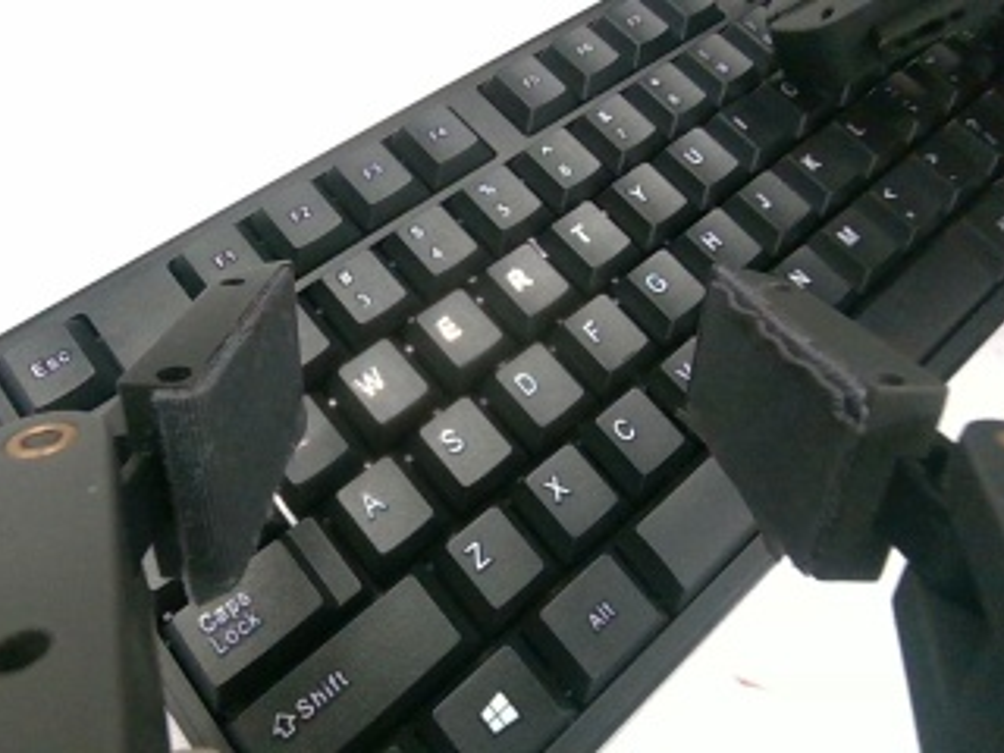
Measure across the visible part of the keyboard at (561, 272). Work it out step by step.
Physical size: about 13.0 cm
Endpoints: (456, 86), (742, 594)
Size in the image = sqrt((742 - 456)^2 + (594 - 86)^2) = 583 px
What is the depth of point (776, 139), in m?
0.166
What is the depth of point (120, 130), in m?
0.175
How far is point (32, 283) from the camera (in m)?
0.154
